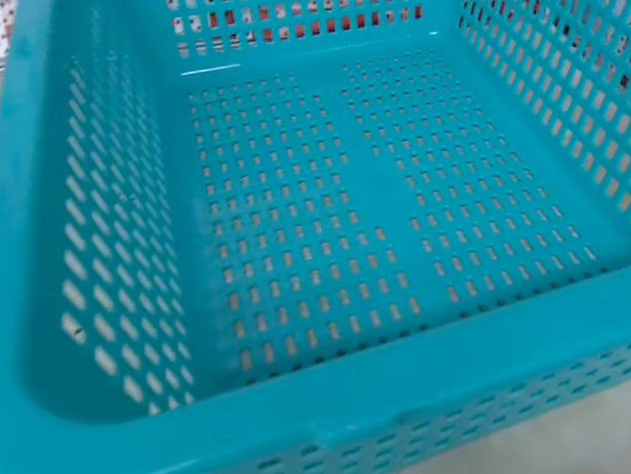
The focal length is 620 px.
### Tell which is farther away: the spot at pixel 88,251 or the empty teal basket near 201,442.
As for the spot at pixel 88,251 and the empty teal basket near 201,442, the farther away is the spot at pixel 88,251.

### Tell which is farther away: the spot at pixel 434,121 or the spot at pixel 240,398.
As for the spot at pixel 434,121 and the spot at pixel 240,398, the farther away is the spot at pixel 434,121.

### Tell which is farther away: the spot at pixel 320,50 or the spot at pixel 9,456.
As for the spot at pixel 320,50 and the spot at pixel 9,456, the farther away is the spot at pixel 320,50.

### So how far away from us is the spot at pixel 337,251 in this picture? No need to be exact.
The spot at pixel 337,251 has a depth from the camera of 0.29 meters.

